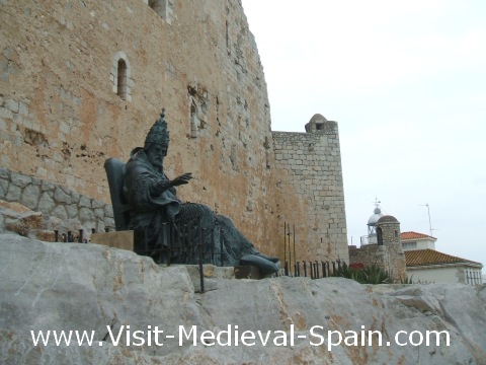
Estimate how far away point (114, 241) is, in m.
5.086
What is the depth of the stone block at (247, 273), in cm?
532.6
